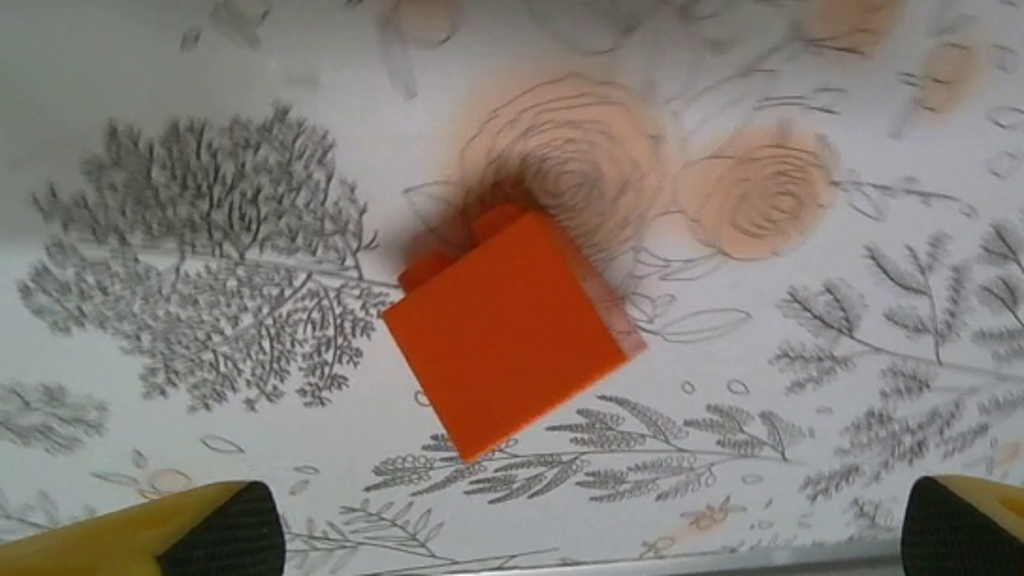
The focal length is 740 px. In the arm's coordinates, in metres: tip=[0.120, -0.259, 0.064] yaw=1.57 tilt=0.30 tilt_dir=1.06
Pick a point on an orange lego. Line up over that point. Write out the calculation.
Orange lego: pixel (505, 328)
Where the gripper would land: (544, 375)
Gap right in the image ≈ -0.005 m
Gap up in the image ≈ 0.004 m
Image right, in the arm's axes = (cos(yaw), sin(yaw)) = (cos(1.57), sin(1.57)) = (0.001, 1.000)
Image up, in the arm's axes = (-sin(yaw), cos(yaw)) = (-1.000, 0.001)
Move = gap right × image right + gap up × image up = -0.005 × (0.001, 1.000) + 0.004 × (-1.000, 0.001) = (-0.004, -0.005) m
Target = tip + move = (0.120, -0.259) + (-0.004, -0.005) = (0.116, -0.264) m
Distance to move = √((-0.004)² + (-0.005)²) = 0.006 m
Already lined up (within 0.02 m)? 0.006 < 0.02, so yes
